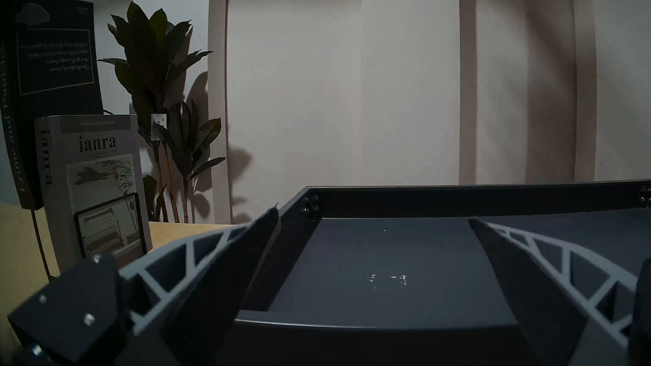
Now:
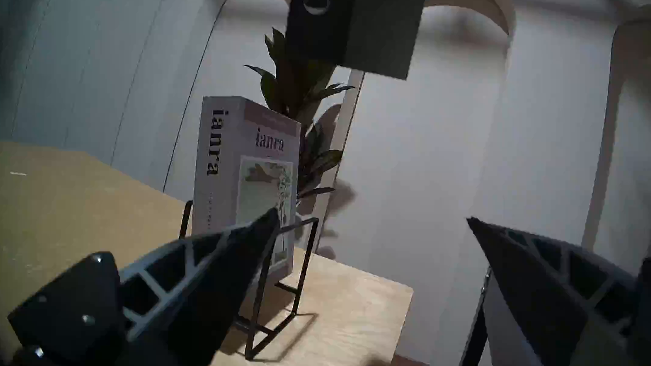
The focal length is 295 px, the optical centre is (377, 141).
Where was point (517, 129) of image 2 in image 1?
[381, 56]
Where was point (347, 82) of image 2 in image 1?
[206, 47]
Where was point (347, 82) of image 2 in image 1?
[205, 47]
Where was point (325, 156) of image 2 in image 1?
[205, 128]
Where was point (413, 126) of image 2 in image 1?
[288, 75]
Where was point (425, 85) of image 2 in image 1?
[287, 31]
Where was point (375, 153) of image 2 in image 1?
[259, 111]
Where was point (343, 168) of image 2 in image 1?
[232, 133]
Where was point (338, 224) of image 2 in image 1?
[242, 190]
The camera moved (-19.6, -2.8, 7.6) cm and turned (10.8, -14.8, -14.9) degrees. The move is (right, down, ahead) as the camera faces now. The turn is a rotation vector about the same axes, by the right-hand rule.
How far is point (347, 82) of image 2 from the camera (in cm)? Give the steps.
In image 1: (205, 47)
Lens distortion: too large to triangulate
Depth by eye ≈ 160.0 cm
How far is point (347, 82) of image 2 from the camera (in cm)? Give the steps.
In image 1: (205, 47)
Lens distortion: too large to triangulate
Depth by eye ≈ 159.8 cm
